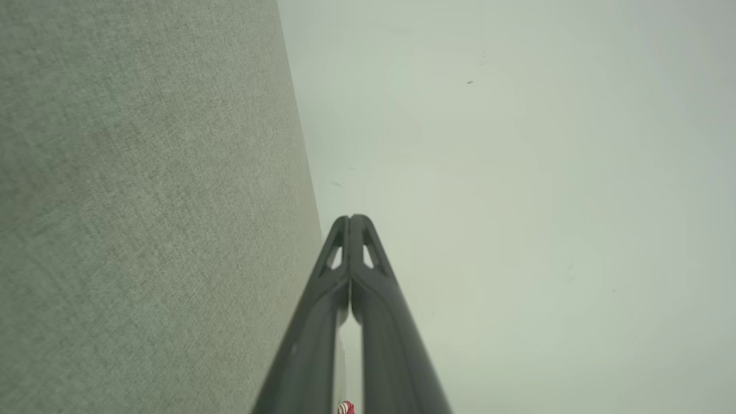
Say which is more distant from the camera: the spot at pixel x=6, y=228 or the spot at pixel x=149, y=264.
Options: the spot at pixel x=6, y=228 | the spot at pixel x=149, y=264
the spot at pixel x=149, y=264

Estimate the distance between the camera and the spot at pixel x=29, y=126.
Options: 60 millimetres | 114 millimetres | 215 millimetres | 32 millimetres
114 millimetres

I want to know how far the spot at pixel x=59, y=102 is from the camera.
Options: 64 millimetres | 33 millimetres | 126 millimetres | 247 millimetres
126 millimetres

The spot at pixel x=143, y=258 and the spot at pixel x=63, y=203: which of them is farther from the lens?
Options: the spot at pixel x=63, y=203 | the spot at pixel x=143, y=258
the spot at pixel x=143, y=258

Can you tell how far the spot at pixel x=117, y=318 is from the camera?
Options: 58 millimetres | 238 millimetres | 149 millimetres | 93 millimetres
149 millimetres

